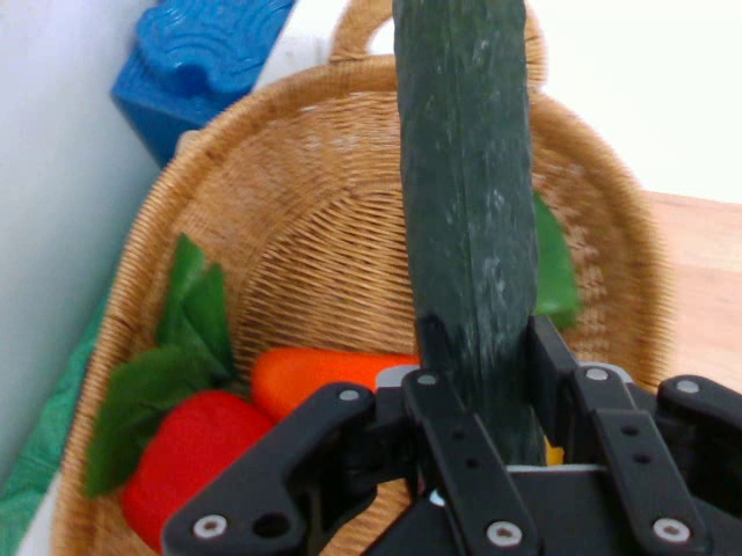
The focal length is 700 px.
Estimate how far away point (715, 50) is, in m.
0.448
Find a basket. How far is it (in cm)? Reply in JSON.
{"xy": [290, 232], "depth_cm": 39.9}
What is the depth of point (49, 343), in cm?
57.0
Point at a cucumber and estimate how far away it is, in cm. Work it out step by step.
Location: (466, 207)
Edge pixels: (407, 233), (535, 226)
Apparent size = √((535 − 407)² + (233 − 226)²) = 128 px
True size ≈ 3.4 cm
Distance from the camera = focal length × true size / apparent size = 700 × 3.4 / 128 = 18.6 cm
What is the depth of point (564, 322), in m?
0.339
